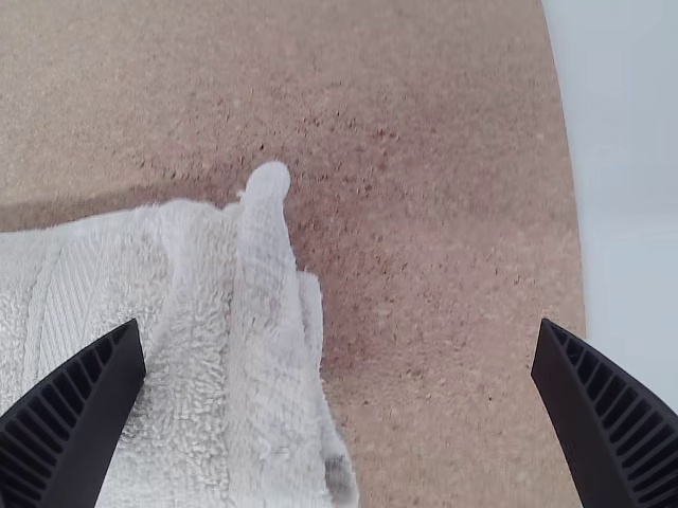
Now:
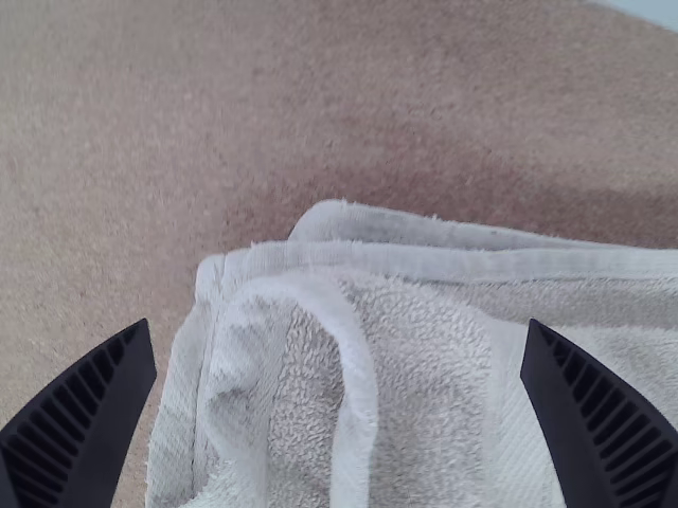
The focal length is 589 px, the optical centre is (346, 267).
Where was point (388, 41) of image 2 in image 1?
out of view
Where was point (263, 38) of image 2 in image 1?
out of view
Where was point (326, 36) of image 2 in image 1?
out of view
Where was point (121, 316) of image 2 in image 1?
out of view
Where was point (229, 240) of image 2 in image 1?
out of view
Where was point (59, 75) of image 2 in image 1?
out of view
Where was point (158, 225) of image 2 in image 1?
out of view
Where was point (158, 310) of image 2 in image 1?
out of view
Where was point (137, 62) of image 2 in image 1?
out of view
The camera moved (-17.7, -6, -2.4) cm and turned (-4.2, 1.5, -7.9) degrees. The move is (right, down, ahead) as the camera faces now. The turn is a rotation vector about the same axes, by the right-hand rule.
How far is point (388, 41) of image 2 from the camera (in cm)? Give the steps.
Same point in image 1: out of view, so can't triangulate
Depth ≈ 19.6 cm
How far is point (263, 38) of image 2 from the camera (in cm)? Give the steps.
Same point in image 1: out of view, so can't triangulate
Depth ≈ 19.7 cm
